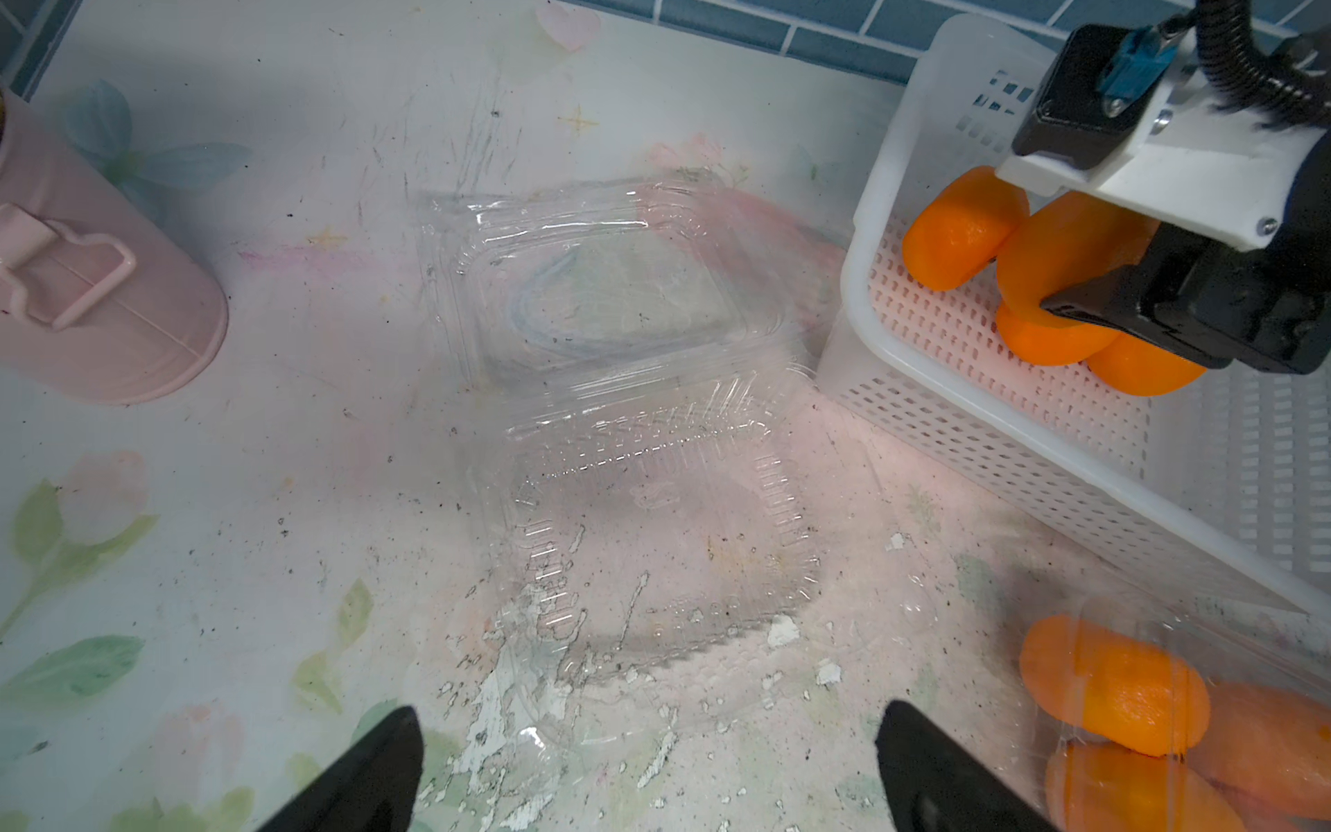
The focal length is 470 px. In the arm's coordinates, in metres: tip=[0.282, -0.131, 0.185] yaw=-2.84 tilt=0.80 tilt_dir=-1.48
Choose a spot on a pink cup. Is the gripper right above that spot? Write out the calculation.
Pink cup: at (113, 322)
Spot straight below the gripper: (584, 641)
Offset right in the picture ≈ -0.224 m
Offset up in the picture ≈ 0.137 m
Picture right, in the arm's axes = (cos(yaw), sin(yaw)) = (cos(-2.84), sin(-2.84)) = (-0.955, -0.297)
Picture up, in the arm's axes = (-sin(yaw), cos(yaw)) = (0.297, -0.955)
Move = offset right * picture right + offset up * picture up = -0.224 * (-0.955, -0.297) + 0.137 * (0.297, -0.955) = (0.255, -0.064) m
Goal = tip + move = (0.282, -0.131) + (0.255, -0.064) = (0.537, -0.195) m
Length of the move = sqrt(0.255^2 + (-0.064)^2) = 0.263 m
Lined up (within 0.02 m)? 0.263 >= 0.02, so no
